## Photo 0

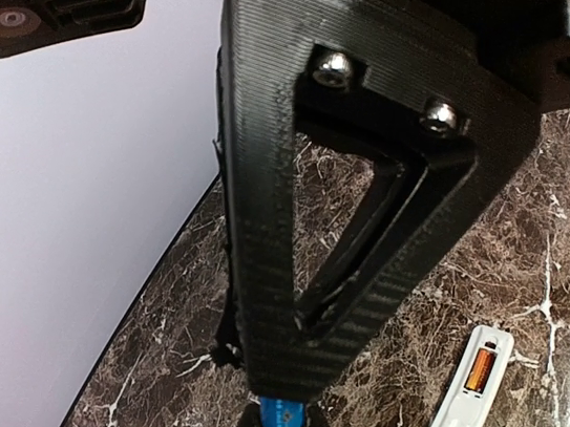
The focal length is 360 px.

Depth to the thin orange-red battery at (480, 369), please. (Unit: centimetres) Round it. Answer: 30
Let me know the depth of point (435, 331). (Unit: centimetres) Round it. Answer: 37
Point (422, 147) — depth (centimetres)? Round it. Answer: 7
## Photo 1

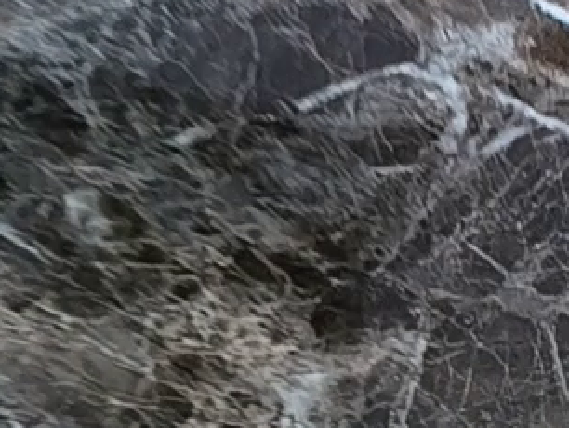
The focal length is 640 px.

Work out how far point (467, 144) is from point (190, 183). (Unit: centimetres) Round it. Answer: 9
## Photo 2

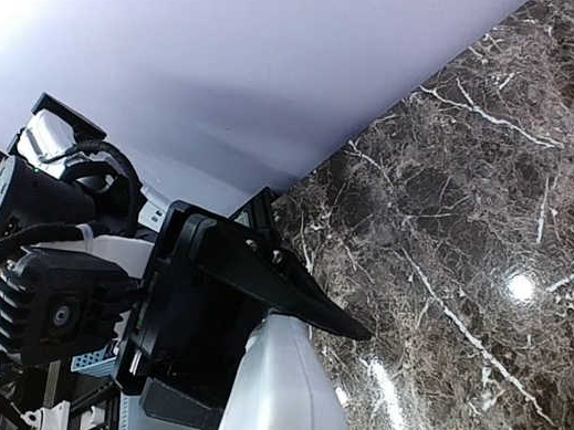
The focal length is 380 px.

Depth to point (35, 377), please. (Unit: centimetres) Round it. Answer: 266
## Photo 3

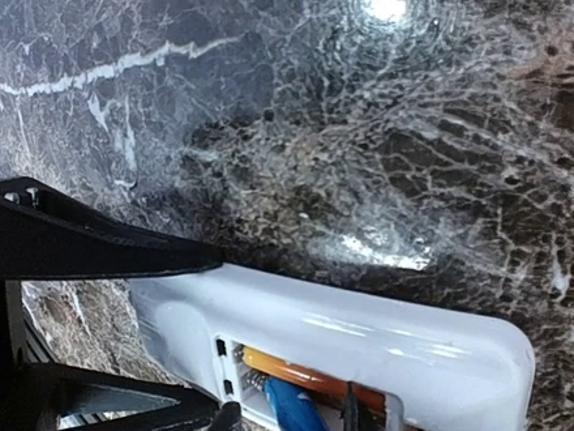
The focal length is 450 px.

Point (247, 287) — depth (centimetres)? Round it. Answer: 11
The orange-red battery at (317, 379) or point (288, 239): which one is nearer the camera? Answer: orange-red battery at (317, 379)
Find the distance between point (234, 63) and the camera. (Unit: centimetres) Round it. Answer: 12
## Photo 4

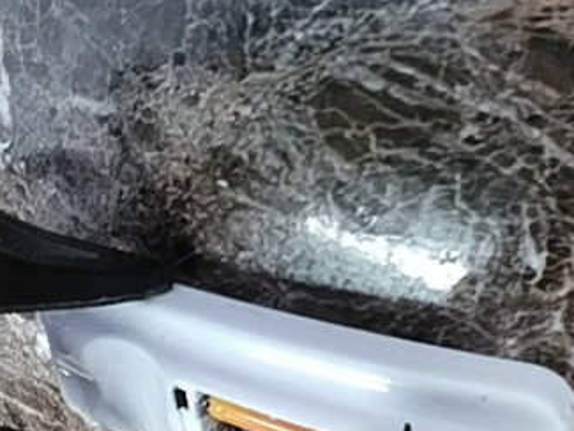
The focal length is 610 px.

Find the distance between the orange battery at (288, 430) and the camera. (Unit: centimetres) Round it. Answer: 11
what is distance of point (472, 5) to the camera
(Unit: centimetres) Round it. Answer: 9
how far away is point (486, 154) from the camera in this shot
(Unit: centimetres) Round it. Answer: 10
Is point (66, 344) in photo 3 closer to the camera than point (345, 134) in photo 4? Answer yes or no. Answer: no
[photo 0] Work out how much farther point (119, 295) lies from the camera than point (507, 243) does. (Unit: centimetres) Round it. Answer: 20
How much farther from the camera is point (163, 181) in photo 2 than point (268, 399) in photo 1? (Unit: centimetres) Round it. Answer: 53
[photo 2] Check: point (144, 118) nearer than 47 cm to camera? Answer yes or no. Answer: no
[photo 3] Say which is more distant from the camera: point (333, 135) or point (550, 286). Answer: point (333, 135)
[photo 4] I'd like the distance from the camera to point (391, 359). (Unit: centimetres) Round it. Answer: 10
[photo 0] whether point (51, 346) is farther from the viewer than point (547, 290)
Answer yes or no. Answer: yes
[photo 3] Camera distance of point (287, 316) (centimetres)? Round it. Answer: 10
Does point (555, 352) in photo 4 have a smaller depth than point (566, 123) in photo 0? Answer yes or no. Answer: yes
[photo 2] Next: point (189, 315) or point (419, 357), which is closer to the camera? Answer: point (189, 315)
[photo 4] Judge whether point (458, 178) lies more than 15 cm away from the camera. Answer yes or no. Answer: no
